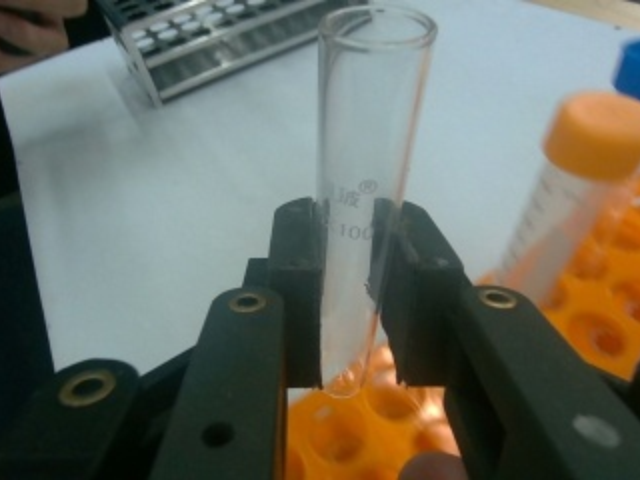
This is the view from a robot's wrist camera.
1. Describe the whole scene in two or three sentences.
A black gripper holds a clear glass test tube upright above a white surface. An orange rack with round holes sits below and to the right, next to a capped plastic tube with an orange lid. A metal rack stands at the top left, with part of a person's hand near it.
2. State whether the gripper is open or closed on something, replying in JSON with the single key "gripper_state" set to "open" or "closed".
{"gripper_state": "closed"}
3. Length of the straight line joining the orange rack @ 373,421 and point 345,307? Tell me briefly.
Going straight from the orange rack @ 373,421 to point 345,307 covers 6 cm.
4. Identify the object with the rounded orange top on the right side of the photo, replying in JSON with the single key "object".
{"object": "plastic tube with a screw cap"}
